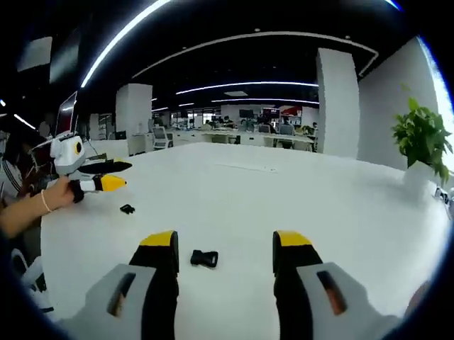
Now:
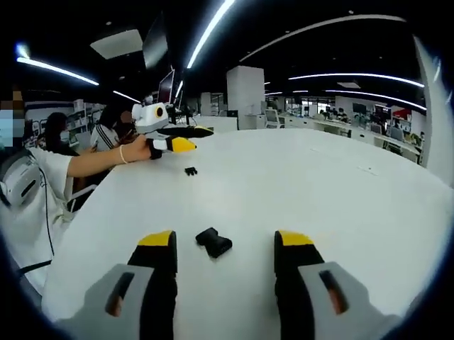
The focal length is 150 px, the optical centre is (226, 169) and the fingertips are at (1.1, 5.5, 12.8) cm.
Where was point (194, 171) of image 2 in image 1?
[131, 208]
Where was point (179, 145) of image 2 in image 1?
[109, 183]
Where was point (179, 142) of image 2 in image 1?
[109, 179]
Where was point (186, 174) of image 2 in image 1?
[124, 213]
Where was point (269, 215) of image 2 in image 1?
[219, 232]
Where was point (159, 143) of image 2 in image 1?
[86, 184]
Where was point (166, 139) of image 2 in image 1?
[93, 178]
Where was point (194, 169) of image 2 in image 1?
[130, 206]
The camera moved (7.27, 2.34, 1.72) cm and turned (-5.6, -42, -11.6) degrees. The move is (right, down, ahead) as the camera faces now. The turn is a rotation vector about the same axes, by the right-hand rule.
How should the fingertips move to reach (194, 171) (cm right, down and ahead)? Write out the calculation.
Same point in image 1: (131, 208)
Lens distortion: too large to triangulate
Depth by eye ~ 28.3 cm
Right of the camera = (x - centre x) * depth / focal length = (194 - 226) * 28.3 / 150 = -6.0 cm
Down from the camera = (y - centre y) * depth / focal length = (171 - 169) * 28.3 / 150 = 0.4 cm
Offset = (right, down, depth) - fingertips = (-6.0, 0.4, 28.3) - (1.1, 5.5, 12.8) = (-7.1, -5.1, 15.5) cm
Is that point where the fingertips would close? no
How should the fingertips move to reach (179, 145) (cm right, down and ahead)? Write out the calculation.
Same point in image 1: (109, 183)
Lens distortion: too large to triangulate
Depth by eye ~ 29.3 cm
Right of the camera ~ -9.5 cm
Down from the camera ~ -4.8 cm
Offset = (right, down, depth) - fingertips = (-9.5, -4.8, 29.3) - (1.1, 5.5, 12.8) = (-10.6, -10.3, 16.5) cm
Is that point where the fingertips would close? no
